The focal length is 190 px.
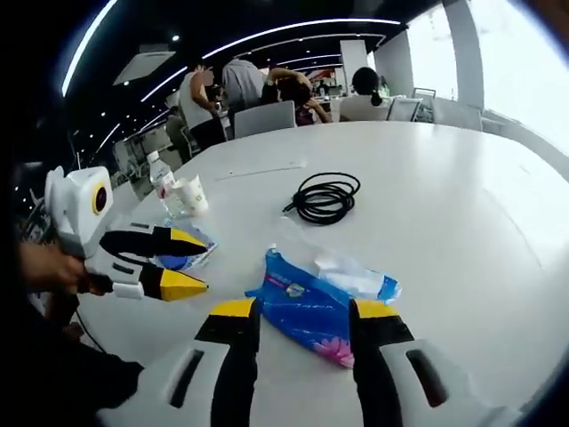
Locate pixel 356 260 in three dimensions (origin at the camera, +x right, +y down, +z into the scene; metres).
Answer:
(0.076, 0.057, 0.235)

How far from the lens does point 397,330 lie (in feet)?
0.217

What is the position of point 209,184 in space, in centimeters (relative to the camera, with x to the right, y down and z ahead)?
(-28.3, -10.2, 53.7)

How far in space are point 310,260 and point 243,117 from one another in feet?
4.017

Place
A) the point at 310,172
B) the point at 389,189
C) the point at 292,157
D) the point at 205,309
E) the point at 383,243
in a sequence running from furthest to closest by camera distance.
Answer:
the point at 292,157 → the point at 310,172 → the point at 389,189 → the point at 383,243 → the point at 205,309

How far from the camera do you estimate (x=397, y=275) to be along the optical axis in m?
0.203

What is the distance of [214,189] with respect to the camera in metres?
0.501

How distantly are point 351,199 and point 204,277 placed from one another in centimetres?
28.1

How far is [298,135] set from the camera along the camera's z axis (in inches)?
32.12

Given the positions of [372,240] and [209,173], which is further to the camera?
[209,173]

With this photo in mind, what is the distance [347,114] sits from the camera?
1.291m

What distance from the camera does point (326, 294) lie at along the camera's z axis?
0.165m

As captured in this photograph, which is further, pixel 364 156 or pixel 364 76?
pixel 364 76

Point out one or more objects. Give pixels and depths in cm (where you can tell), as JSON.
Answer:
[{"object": "coiled black cable", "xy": [328, 197]}, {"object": "pack", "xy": [311, 298], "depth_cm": 17.0}, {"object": "water bottle", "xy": [160, 176]}, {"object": "paper cup", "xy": [188, 194], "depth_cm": 37.5}]

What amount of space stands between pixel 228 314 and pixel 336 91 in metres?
5.516

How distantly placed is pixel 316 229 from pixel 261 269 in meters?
0.104

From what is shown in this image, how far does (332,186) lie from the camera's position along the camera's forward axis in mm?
364

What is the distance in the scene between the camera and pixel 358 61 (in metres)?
3.521
